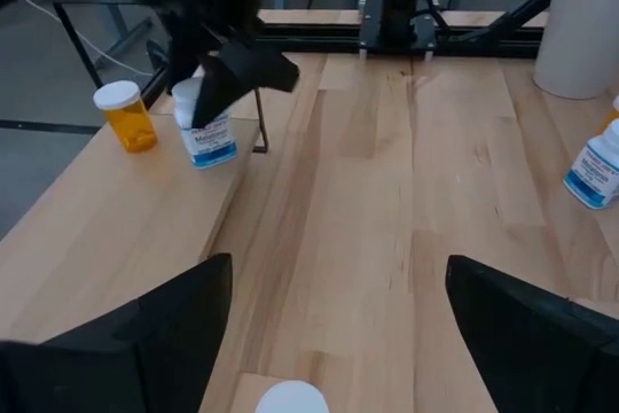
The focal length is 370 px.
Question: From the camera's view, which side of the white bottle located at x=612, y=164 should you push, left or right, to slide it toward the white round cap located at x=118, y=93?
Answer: right

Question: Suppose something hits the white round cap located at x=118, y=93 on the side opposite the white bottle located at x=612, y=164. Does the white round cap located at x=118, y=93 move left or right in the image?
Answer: right

